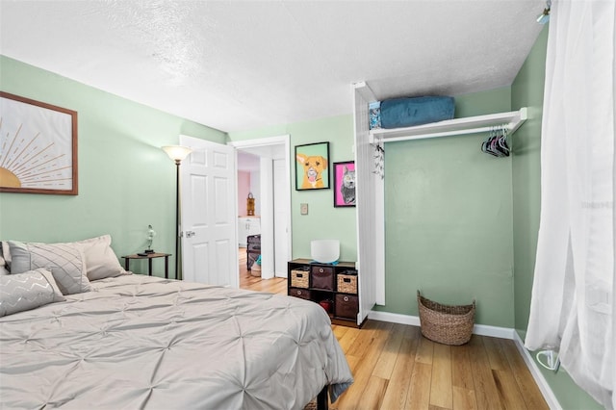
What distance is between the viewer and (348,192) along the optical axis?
3.56m

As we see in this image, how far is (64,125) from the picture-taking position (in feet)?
8.11

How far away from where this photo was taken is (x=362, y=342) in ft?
9.23

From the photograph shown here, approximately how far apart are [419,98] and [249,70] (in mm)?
1603

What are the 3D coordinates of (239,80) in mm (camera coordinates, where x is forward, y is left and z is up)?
(2621, 616, 1116)

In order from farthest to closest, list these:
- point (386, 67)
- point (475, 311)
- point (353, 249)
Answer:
point (353, 249) > point (475, 311) > point (386, 67)

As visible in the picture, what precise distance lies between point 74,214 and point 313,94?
2.45 m

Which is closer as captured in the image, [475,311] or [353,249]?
[475,311]

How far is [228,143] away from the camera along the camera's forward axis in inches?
170

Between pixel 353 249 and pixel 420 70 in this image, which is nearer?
pixel 420 70

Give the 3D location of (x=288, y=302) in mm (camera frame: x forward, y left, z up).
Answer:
(1771, 119, -591)

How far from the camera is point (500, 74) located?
259cm

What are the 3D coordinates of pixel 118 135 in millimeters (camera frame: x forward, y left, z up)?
(2908, 1879, 693)

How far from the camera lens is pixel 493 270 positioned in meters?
2.90

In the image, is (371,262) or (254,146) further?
(254,146)

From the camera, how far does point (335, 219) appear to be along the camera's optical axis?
3.67 meters

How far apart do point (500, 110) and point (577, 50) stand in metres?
2.01

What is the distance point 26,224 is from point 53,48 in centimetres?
132

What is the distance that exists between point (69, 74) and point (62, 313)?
199cm

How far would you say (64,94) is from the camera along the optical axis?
2504mm

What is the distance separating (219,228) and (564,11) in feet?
12.0

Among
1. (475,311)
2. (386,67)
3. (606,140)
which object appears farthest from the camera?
(475,311)

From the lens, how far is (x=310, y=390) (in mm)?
1415
